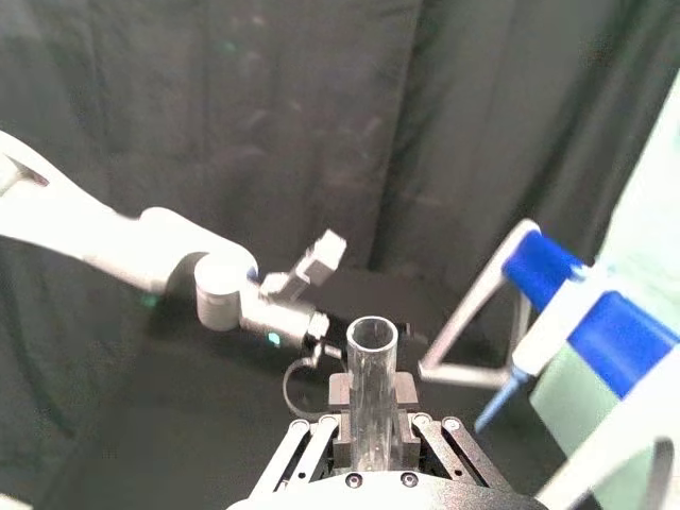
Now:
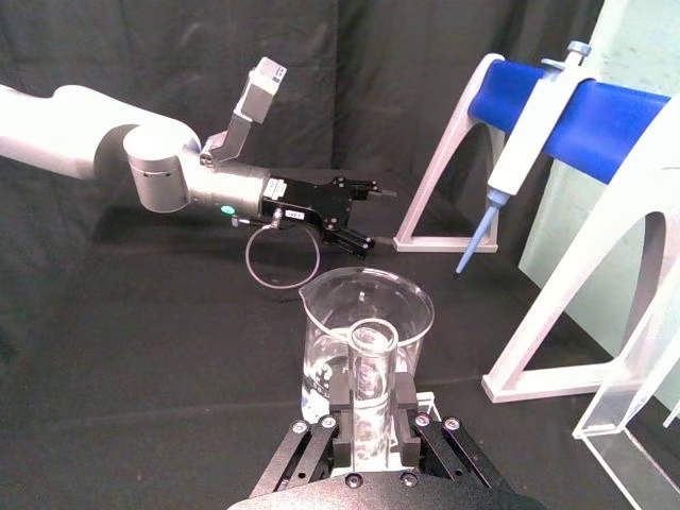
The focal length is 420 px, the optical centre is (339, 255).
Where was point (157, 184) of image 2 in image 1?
[217, 311]
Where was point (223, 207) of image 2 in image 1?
[270, 334]
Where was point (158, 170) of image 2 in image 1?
[221, 301]
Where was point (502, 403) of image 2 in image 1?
out of view
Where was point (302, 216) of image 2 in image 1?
[339, 352]
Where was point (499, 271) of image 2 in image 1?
[518, 416]
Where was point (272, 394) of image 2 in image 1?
out of view
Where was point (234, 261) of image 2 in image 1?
[269, 374]
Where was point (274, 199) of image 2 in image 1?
[317, 336]
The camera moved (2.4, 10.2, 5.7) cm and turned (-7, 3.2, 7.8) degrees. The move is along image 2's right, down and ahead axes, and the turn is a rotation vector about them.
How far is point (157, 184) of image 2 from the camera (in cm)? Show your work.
Same point in image 1: (217, 311)
Lens distortion: small
With the camera's turn undone = (217, 311) rotated by (7, -3.2, -7.8) degrees = (198, 278)
Shift in y = 278 - 184 = 94 px
Pixels from centre = 278 - 255 = 23 px
Depth = (focal length * move down - pixels from centre * move ahead) / shift = (420 * 10.2 - 23 * 5.7) / 94 = (4284 - 131.1) / 94 = 4152.9 / 94 = 44.2 cm
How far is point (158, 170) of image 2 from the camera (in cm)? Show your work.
Same point in image 1: (221, 301)
Lens distortion: small
With the camera's turn undone = (221, 301) rotated by (7, -3.2, -7.8) degrees = (200, 267)
Shift in y = 267 - 170 = 97 px
Pixels from centre = 267 - 255 = 12 px
Depth = (focal length * move down - pixels from centre * move ahead) / shift = (420 * 10.2 - 12 * 5.7) / 97 = (4284 - 68.4) / 97 = 4215.6 / 97 = 43.5 cm
